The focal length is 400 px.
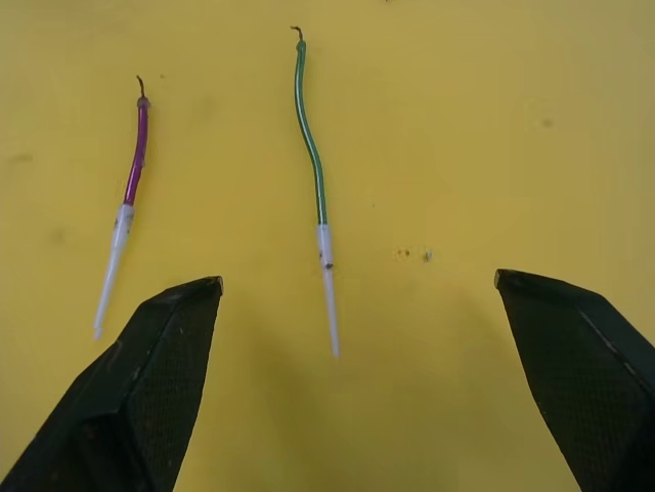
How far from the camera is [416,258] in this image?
0.142 m

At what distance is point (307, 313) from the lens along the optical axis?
0.130m

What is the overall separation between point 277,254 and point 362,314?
0.035 meters

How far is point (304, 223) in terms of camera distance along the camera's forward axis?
0.140 m

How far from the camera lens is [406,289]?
0.137m

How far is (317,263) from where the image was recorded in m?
0.136

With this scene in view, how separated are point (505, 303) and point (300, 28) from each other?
5.22 inches

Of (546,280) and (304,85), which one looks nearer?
(546,280)

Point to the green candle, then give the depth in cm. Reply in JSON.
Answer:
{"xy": [309, 144], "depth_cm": 14.7}

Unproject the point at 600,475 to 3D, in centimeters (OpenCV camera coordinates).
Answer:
(4.6, 3.9, 6.7)

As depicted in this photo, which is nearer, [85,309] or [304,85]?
[85,309]

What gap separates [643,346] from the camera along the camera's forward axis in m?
0.063

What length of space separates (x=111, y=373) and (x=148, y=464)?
0.016 m

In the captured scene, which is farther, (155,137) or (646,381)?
(155,137)

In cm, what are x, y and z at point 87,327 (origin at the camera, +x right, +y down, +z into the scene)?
(-7.3, 2.5, 12.2)

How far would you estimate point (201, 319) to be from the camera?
0.289ft

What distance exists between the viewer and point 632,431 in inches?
2.37

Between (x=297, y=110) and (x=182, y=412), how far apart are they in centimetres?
11.2
